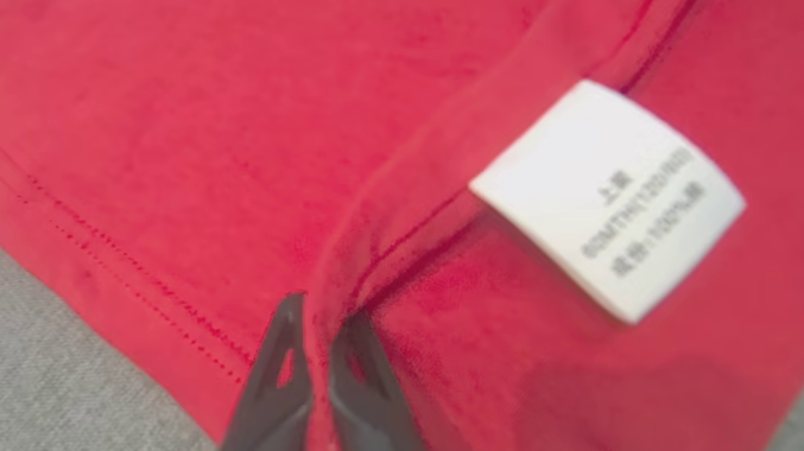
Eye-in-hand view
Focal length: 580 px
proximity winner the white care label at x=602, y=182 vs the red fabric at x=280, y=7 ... white care label
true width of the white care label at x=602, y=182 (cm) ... 3
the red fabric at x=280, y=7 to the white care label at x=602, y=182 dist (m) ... 0.09
